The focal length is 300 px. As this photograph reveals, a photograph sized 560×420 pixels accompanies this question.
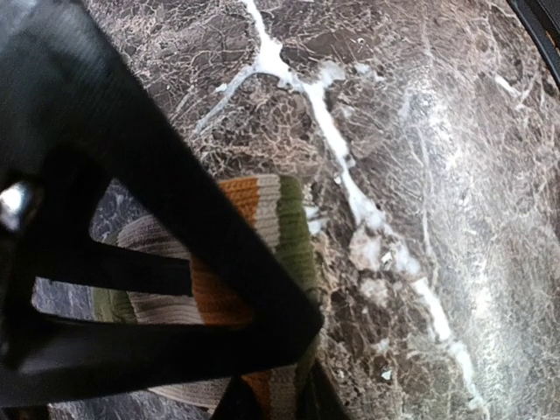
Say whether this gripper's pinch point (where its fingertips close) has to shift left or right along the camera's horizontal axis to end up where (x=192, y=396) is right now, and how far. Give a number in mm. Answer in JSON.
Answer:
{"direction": "left", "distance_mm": 34}

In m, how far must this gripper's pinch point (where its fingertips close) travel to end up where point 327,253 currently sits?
0.044

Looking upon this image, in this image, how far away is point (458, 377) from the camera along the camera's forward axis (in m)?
0.080

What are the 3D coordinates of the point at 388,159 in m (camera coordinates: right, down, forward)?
(0.039, -0.017, 0.095)

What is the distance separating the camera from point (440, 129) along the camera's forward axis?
0.295ft

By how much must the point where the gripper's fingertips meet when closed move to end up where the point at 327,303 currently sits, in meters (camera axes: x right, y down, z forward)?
(0.016, -0.023, 0.006)

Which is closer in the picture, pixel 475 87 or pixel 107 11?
pixel 475 87

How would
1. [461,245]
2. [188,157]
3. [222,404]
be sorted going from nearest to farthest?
[188,157] → [222,404] → [461,245]

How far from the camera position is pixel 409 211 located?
0.092 meters

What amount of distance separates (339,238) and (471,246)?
46 millimetres

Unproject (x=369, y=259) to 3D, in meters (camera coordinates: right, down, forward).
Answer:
(0.032, 0.016, 0.095)

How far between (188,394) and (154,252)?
58mm

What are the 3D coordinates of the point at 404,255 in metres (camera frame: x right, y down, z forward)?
(0.043, 0.014, 0.091)

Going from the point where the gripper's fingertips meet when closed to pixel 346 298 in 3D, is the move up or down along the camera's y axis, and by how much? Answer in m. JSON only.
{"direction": "up", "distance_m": 0.025}

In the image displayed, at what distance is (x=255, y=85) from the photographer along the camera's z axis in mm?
114

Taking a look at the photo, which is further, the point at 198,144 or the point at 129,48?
the point at 129,48

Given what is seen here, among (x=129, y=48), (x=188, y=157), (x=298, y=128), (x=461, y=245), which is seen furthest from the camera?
(x=129, y=48)

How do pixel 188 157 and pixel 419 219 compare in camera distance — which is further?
pixel 419 219

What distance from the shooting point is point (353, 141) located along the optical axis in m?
0.100

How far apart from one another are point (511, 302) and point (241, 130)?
0.389 feet

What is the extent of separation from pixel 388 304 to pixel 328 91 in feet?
0.256

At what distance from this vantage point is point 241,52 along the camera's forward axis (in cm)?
11.7

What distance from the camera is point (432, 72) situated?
0.091 meters

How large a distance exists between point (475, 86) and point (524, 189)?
0.134ft

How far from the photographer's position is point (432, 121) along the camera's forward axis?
0.298 feet

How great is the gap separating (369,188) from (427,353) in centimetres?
6.1

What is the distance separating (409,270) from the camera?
0.090m
